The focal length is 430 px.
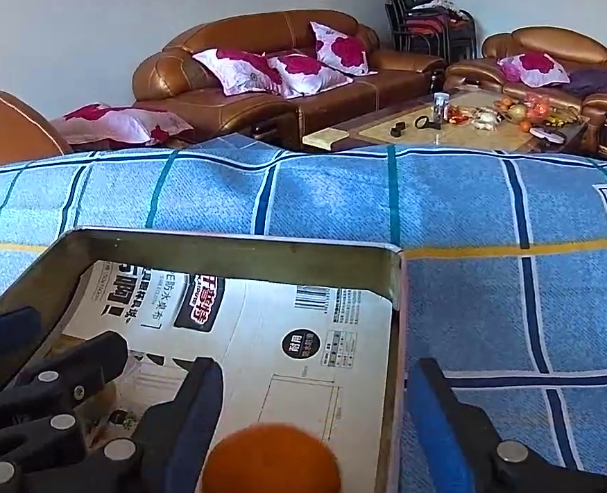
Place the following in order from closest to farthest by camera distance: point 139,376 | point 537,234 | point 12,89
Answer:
1. point 139,376
2. point 537,234
3. point 12,89

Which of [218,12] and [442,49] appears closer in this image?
[218,12]

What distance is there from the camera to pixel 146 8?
2182 millimetres

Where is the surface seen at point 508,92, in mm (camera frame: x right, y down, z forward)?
(1390, -1057, 2528)

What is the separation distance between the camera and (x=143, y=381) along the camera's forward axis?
0.196 metres

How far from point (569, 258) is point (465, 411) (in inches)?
6.84

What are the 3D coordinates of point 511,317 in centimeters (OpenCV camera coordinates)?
(11.3, 3.8, 21.0)

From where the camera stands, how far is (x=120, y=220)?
0.277 m

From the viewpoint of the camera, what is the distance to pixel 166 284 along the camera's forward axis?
246 millimetres

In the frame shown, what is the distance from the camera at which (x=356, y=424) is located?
0.562 feet

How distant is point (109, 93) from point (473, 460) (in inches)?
103.79

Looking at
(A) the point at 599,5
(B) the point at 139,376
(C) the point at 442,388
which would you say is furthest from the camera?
(A) the point at 599,5

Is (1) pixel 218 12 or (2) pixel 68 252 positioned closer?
(2) pixel 68 252

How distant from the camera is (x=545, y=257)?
217 millimetres

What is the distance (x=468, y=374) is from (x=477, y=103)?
1.913 meters

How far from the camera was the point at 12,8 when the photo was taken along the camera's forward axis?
1.593m

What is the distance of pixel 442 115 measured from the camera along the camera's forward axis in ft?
5.072

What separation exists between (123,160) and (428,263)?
230 millimetres

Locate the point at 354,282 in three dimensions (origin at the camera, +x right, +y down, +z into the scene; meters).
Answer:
(0.027, 0.019, 0.223)

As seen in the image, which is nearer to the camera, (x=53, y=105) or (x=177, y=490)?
(x=177, y=490)

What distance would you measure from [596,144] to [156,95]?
2813 mm

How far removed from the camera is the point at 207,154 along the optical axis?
0.300m

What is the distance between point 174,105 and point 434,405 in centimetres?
215.1
